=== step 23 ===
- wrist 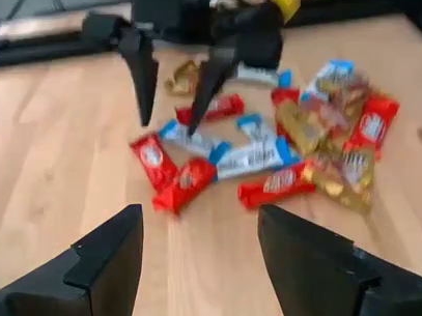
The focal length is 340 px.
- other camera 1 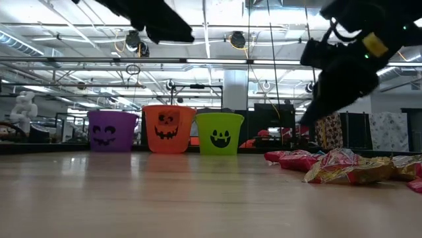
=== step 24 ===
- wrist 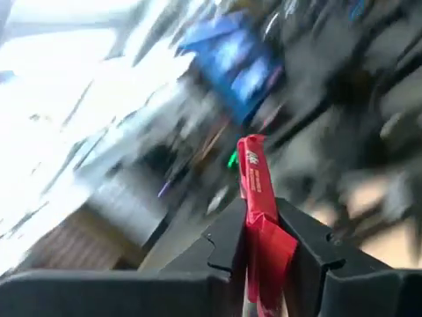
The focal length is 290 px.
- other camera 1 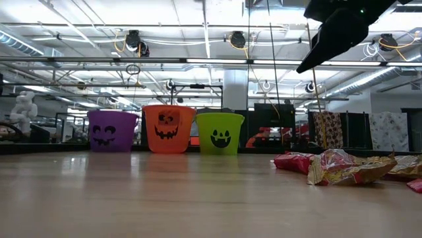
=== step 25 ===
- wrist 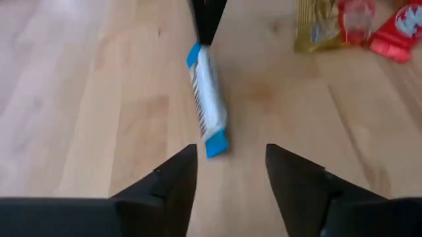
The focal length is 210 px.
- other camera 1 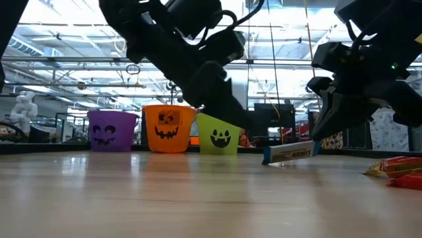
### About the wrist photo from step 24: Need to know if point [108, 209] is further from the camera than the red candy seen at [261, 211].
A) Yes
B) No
A) Yes

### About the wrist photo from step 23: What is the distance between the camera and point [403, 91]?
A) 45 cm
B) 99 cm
A) 45 cm

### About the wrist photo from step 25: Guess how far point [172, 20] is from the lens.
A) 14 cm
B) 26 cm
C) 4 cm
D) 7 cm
B) 26 cm

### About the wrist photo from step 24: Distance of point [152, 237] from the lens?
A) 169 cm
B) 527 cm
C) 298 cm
B) 527 cm

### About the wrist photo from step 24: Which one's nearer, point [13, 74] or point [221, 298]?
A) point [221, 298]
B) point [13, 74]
A) point [221, 298]

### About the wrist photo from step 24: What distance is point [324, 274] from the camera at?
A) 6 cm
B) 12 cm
A) 6 cm

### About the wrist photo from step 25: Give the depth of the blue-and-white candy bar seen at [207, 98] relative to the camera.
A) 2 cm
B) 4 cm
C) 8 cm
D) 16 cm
D) 16 cm

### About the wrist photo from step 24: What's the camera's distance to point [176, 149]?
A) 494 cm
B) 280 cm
A) 494 cm

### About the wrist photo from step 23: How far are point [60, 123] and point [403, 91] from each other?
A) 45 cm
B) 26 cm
A) 45 cm

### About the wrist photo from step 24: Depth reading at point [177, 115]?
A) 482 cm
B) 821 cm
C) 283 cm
A) 482 cm

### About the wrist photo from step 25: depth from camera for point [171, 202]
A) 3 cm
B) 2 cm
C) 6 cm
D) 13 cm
C) 6 cm

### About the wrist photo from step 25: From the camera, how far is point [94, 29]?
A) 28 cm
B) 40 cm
A) 28 cm

